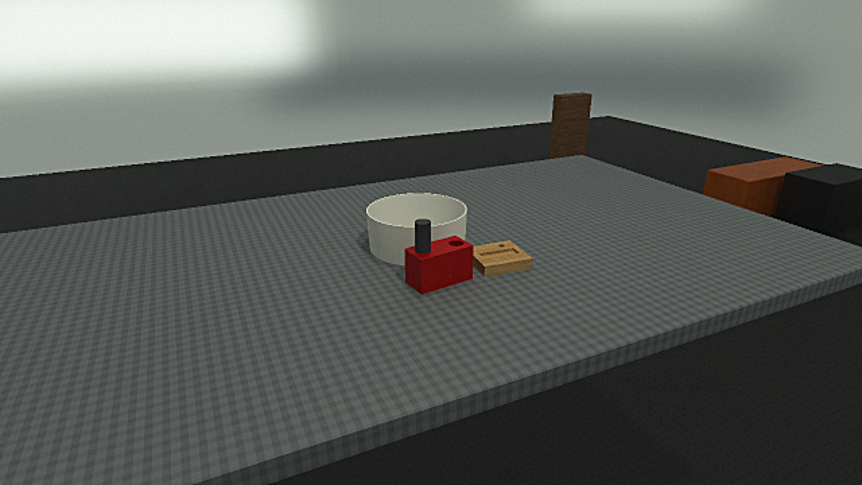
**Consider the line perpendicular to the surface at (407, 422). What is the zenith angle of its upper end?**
about 89 deg

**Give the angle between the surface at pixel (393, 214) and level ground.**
about 88 deg

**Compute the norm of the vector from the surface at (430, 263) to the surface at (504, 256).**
about 134 mm

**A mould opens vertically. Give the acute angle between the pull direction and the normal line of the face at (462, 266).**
about 90 deg

